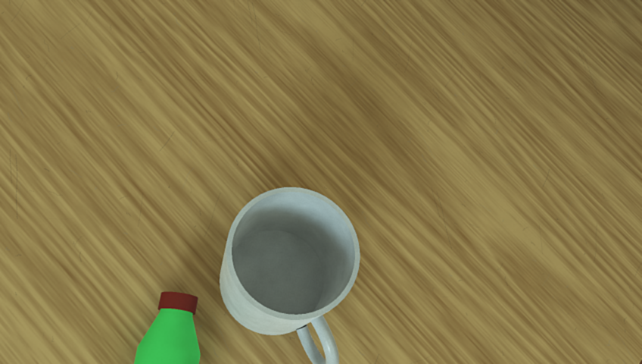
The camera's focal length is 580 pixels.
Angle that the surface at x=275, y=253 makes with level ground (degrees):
0
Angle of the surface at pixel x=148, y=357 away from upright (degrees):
57
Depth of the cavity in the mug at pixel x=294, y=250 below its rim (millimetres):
103
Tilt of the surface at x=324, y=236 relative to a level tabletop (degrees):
89
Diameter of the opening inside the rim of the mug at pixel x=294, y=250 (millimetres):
90
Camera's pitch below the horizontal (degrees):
66
